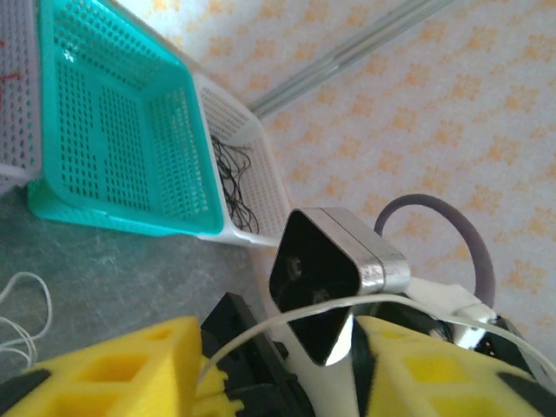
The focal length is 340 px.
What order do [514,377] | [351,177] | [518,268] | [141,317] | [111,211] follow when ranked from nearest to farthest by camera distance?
[514,377] < [111,211] < [141,317] < [518,268] < [351,177]

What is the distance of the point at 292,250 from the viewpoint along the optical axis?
0.12 m

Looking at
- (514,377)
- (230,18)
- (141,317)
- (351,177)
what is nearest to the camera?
(514,377)

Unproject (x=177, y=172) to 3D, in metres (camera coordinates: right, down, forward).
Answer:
(-0.160, -0.061, 0.569)

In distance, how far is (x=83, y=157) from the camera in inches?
18.72

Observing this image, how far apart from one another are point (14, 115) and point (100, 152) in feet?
0.46

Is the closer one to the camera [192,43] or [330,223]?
[330,223]

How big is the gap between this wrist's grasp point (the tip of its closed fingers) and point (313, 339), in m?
0.03

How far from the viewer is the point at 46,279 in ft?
1.23

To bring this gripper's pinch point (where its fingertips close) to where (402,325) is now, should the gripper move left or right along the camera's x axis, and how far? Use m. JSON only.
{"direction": "right", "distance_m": 0.037}

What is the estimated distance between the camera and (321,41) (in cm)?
72.5

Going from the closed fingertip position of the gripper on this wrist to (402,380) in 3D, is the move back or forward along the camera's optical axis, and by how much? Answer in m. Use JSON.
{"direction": "back", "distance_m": 0.032}

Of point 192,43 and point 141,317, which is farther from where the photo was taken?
point 192,43

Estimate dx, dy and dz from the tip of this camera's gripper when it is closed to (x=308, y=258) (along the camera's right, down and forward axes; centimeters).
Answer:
(1.1, -1.8, 2.4)

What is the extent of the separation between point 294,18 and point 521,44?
1.365 ft

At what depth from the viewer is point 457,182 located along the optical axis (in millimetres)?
633

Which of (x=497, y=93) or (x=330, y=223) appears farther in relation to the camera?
(x=497, y=93)

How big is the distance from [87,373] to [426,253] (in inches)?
26.08

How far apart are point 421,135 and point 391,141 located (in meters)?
0.06

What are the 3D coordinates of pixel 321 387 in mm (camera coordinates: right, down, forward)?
(19, 70, 134)

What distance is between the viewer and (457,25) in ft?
2.19

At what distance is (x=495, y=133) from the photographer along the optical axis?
0.61 m

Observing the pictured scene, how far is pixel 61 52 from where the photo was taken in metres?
0.51

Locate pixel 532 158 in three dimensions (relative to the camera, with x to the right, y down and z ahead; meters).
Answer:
(0.444, -0.087, 0.579)

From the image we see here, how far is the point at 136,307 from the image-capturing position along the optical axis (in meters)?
0.46

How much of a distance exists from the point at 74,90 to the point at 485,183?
0.70m
